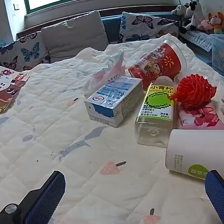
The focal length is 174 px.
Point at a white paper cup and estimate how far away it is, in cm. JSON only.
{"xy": [202, 154], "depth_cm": 17.6}
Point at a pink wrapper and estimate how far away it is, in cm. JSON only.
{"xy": [202, 118], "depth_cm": 25.4}
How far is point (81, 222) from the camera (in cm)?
17.3
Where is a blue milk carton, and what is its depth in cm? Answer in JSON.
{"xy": [114, 101], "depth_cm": 28.8}
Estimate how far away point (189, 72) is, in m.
0.443
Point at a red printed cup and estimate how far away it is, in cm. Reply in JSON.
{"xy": [160, 61], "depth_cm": 34.6}
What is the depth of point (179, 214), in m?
0.176
